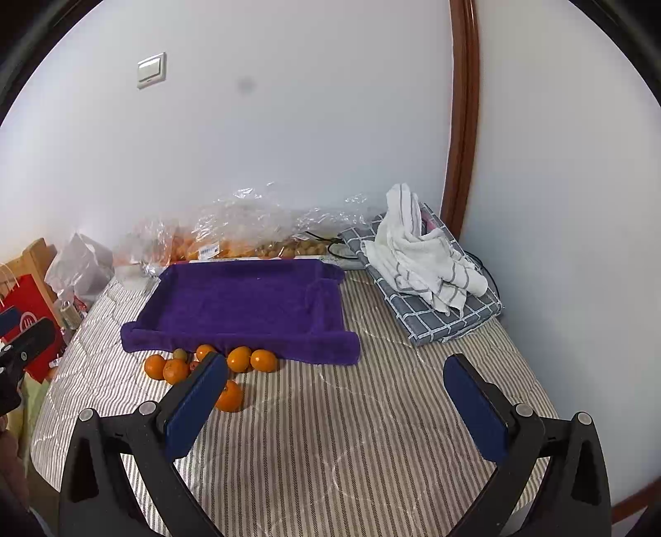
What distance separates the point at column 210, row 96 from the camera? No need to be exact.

42 cm

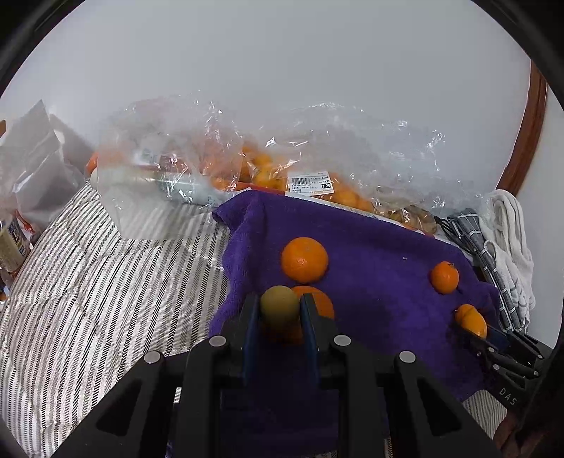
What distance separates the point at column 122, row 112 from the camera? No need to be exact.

16 cm

